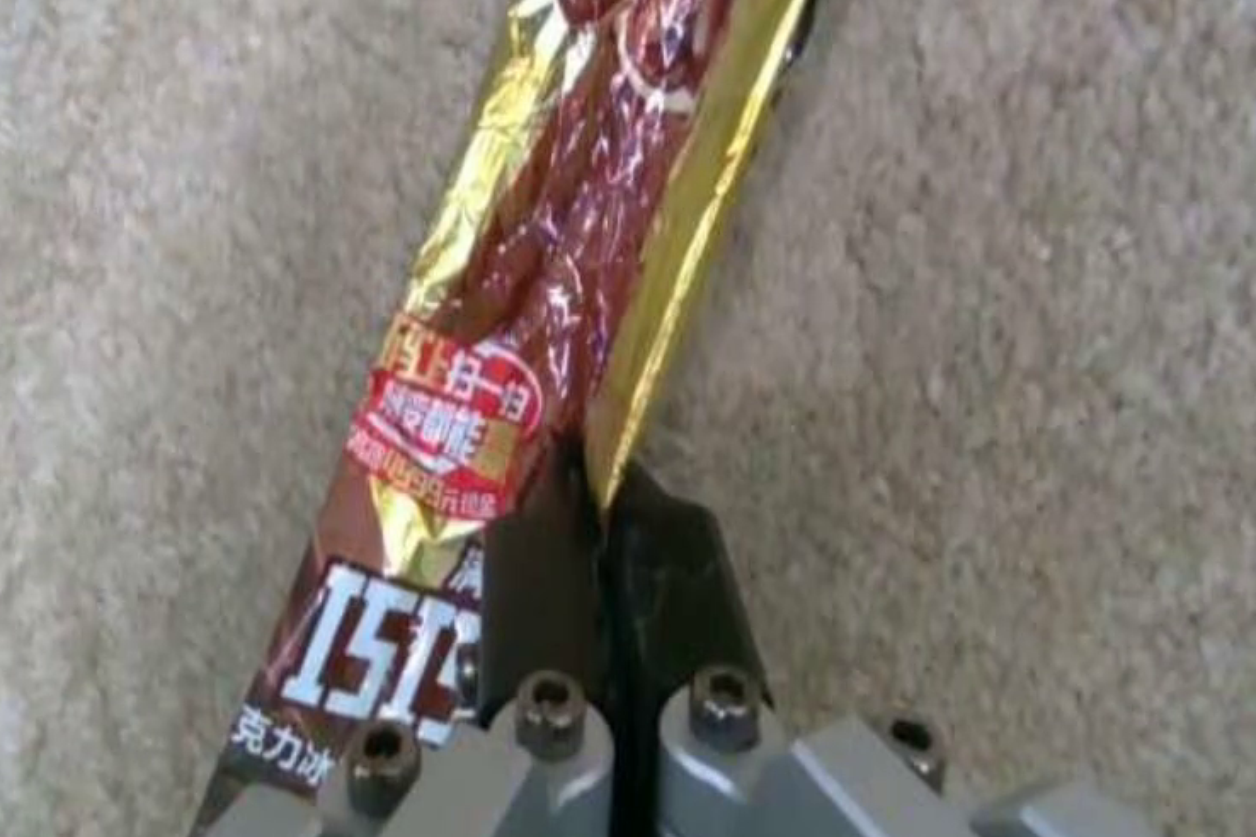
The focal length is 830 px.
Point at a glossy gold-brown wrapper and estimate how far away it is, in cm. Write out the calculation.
Location: (661, 11)
Endpoints: (400, 309), (651, 401)
Size in the image = sqrt((651 - 400)^2 + (401 - 309)^2) = 267 px
True size ≈ 3.7 cm
Depth = focal length * true size / size in the image = 830 * 3.7 / 267 = 11.5 cm
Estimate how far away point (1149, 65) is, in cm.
10.6
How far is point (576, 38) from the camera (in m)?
0.117
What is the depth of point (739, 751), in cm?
8.9
